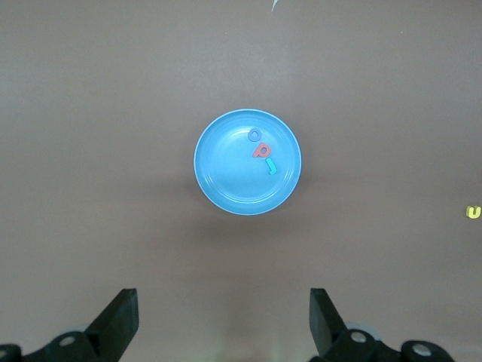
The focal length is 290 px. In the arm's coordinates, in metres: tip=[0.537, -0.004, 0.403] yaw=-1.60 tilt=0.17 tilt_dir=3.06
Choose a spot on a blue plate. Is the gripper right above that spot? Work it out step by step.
Blue plate: at (248, 154)
Going straight down, the gripper lands at: (239, 163)
Offset right in the picture ≈ 0.018 m
Offset up in the picture ≈ 0.017 m
Picture right, in the arm's axes = (cos(yaw), sin(yaw)) = (cos(-1.60), sin(-1.60)) = (-0.029, -1.000)
Picture up, in the arm's axes = (-sin(yaw), cos(yaw)) = (1.000, -0.029)
Move = offset right × picture right + offset up × picture up = 0.018 × (-0.029, -1.000) + 0.017 × (1.000, -0.029) = (0.016, -0.018) m
Goal = tip + move = (0.537, -0.004) + (0.016, -0.018) = (0.553, -0.022) m
Distance to move = √(0.016² + (-0.018)²) = 0.024 m
Lined up (within 0.02 m)? 0.024 ≥ 0.02, so no
